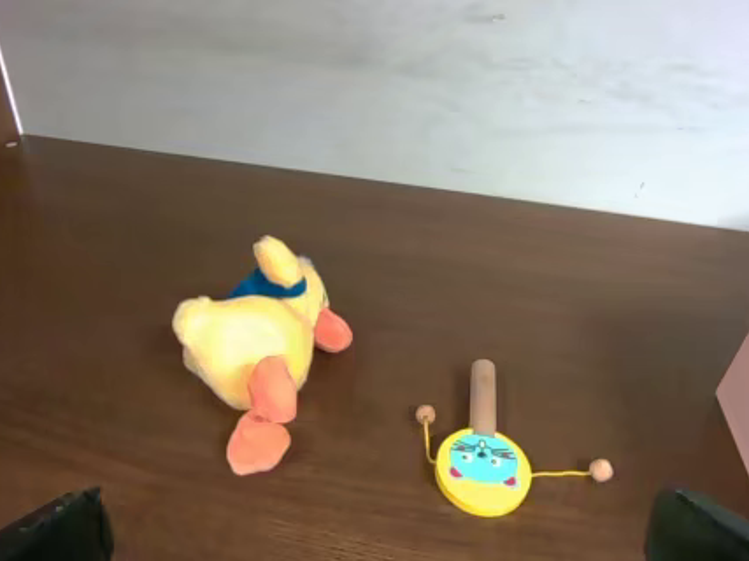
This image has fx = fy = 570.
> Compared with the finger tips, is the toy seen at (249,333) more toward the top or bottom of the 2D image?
Top
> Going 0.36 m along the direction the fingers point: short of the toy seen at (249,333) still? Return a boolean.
False
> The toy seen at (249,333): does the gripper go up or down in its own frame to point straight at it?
Down
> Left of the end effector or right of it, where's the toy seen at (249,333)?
left
